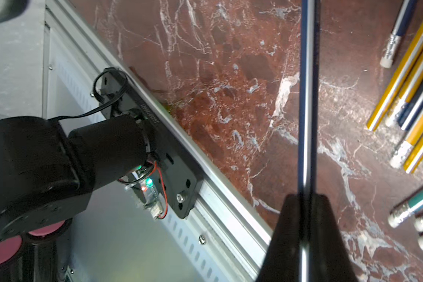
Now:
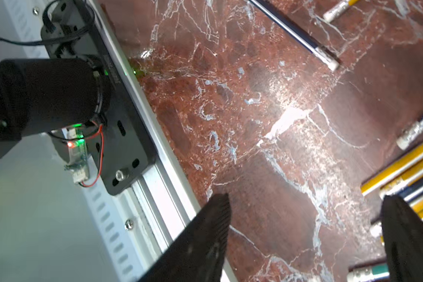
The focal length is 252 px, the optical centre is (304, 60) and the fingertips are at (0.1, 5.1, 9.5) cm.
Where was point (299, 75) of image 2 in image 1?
[278, 46]
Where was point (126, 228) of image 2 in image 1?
[200, 243]
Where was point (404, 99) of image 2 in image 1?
[373, 19]
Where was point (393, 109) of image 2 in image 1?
[367, 33]
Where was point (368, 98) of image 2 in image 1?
[342, 36]
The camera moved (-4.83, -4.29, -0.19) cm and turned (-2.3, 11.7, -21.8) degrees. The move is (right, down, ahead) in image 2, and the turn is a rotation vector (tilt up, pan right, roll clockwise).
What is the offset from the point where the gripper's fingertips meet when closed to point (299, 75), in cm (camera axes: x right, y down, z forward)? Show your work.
Same point in image 1: (278, 46)
Lens distortion: small
Corrected for the turn = (278, 46) rotated by (2.3, -11.7, 21.8) degrees = (235, 16)
Disparity in x = 235 − 299 = -64 px
Pixels from centre = 235 − 304 = -69 px
Depth = (focal length × move right − pixels from centre × move ahead) ÷ disparity = (252 × (-4.83) − (-69) × (-0.19)) ÷ (-64) = (-1217.16 − 13.11) ÷ (-64) = -1230.27 ÷ (-64) = 19.2 cm
Right of the camera = (x − centre x) × depth ÷ focal length = (299 − 304) × 19.2 ÷ 252 = -0.4 cm
Down from the camera = (y − centre y) × depth ÷ focal length = (75 − 60) × 19.2 ÷ 252 = 1.1 cm
From the fingertips = (right, down, depth) − fingertips = (-0.4, 1.1, 19.2) − (0.1, 5.1, 9.5) = (-0.5, -4.0, 9.7) cm
If I closed now, would that point be between the fingertips? no
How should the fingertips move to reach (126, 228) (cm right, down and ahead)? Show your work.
Same point in image 1: (200, 243)
Lens distortion: small, but non-square pixels can throw off triangulation
Depth ≈ 24.7 cm
Right of the camera ≈ -17.5 cm
Down from the camera ≈ 15.4 cm
From the fingertips = (right, down, depth) − fingertips = (-17.5, 15.4, 24.7) − (0.1, 5.1, 9.5) = (-17.6, 10.3, 15.2) cm
If I closed now, would that point be between the fingertips? no
